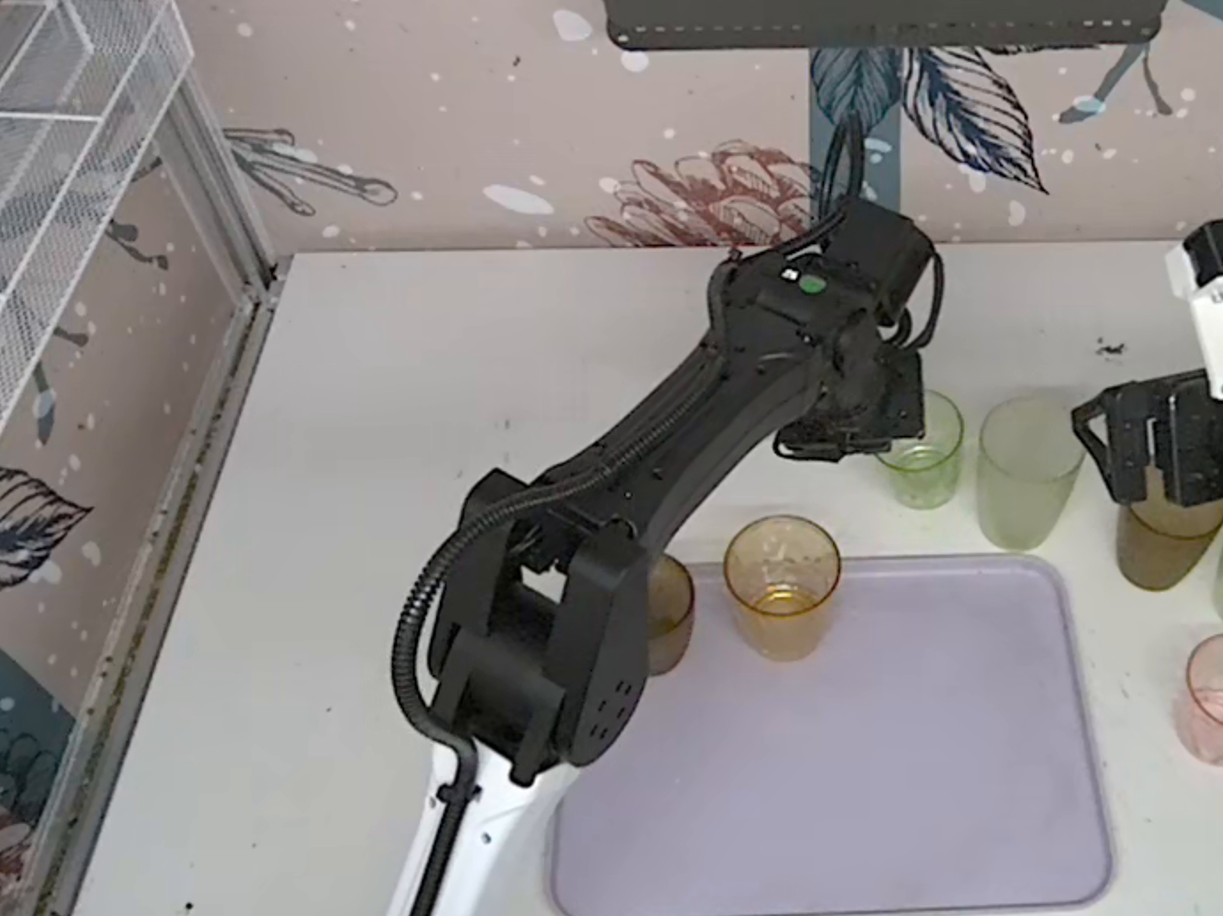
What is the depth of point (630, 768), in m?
0.905
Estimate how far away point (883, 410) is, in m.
0.883
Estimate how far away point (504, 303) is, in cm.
122.4
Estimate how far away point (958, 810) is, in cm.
88.8
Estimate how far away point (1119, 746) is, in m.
0.918
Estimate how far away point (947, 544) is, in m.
1.026
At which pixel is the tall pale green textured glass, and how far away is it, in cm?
(1023, 470), 93.1 cm
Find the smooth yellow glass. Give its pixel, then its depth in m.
(782, 569), 0.981 m
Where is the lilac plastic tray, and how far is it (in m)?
(848, 737), 0.917 m
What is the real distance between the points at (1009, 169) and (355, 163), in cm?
60.7
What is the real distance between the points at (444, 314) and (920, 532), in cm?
50.5
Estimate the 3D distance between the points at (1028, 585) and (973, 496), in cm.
8.0
